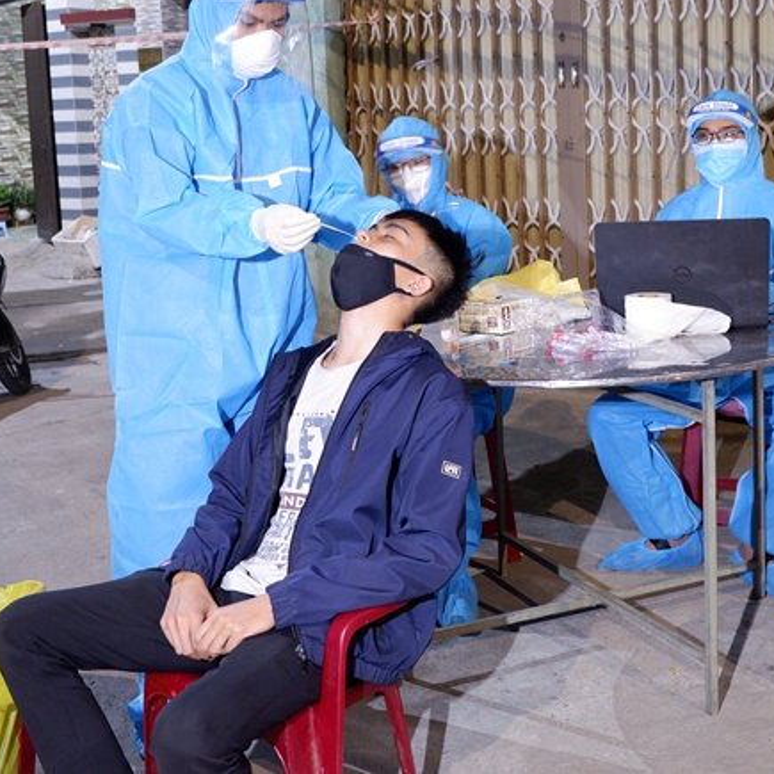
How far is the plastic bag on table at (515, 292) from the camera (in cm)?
321.9
